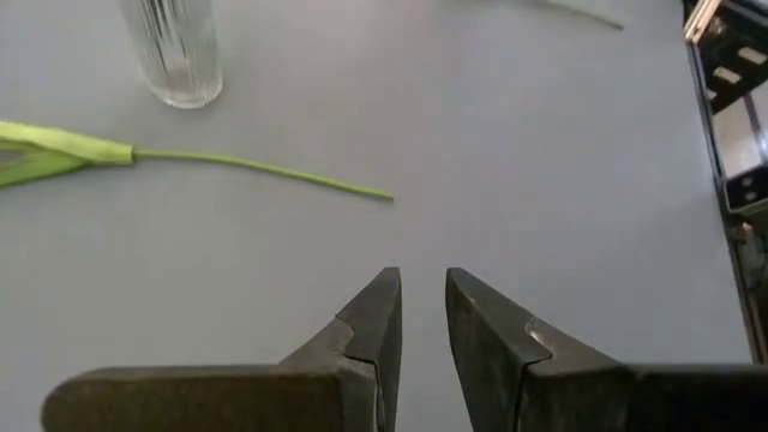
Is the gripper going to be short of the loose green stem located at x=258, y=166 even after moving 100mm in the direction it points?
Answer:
yes
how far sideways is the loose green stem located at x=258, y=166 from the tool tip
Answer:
Probably 10.5cm to the left.
